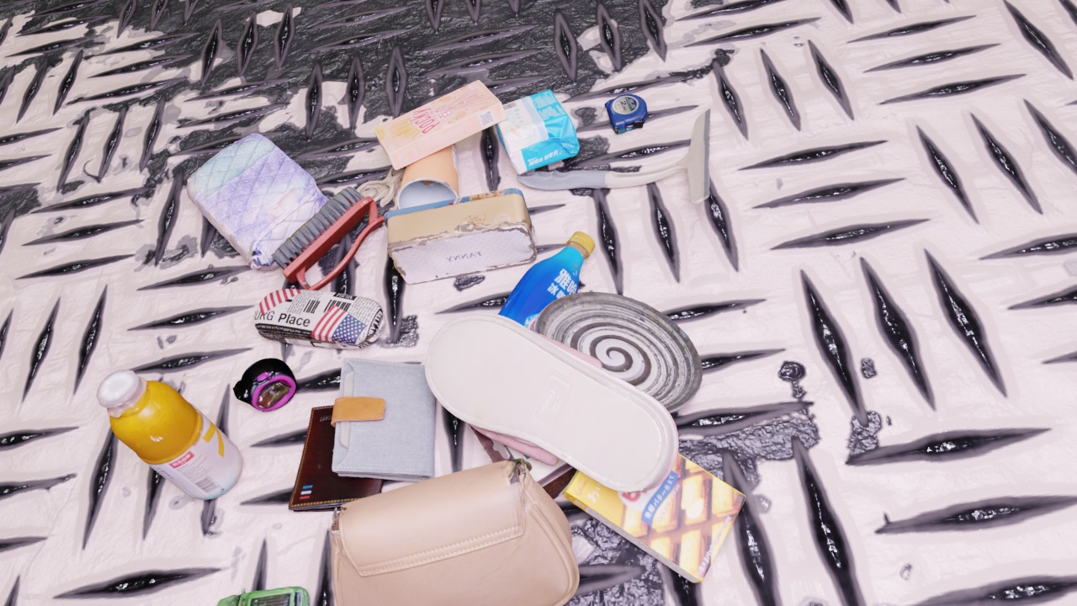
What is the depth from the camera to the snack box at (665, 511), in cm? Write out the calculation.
Edges: (577, 471), (713, 559)
Physical span across the line of sight ≈ 14.5 cm
Span in the image = √((713 - 577)² + (559 - 471)²) = 162 px
Focal length ≈ 770 px
Distance from the camera = focal length · physical span / span in the image = 770 · 14.5 / 162 = 68.9 cm
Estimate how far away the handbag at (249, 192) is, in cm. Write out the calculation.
Edges: (192, 174), (276, 266)
Physical span across the line of sight ≈ 16.5 cm
Span in the image = √((276 - 192)² + (266 - 174)²) = 125 px
Distance from the camera = focal length · physical span / span in the image = 770 · 16.5 / 125 = 101.6 cm
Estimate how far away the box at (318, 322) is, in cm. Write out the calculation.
Edges: (254, 312), (382, 326)
Physical span across the line of sight ≈ 15.2 cm
Span in the image = √((382 - 254)² + (326 - 312)²) = 129 px
Distance from the camera = focal length · physical span / span in the image = 770 · 15.2 / 129 = 90.7 cm
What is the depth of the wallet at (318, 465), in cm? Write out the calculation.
Edges: (331, 406), (331, 510)
Physical span across the line of sight ≈ 10.9 cm
Span in the image = 510 - 406 = 104 px
Distance from the camera = focal length · physical span / span in the image = 770 · 10.9 / 104 = 80.7 cm
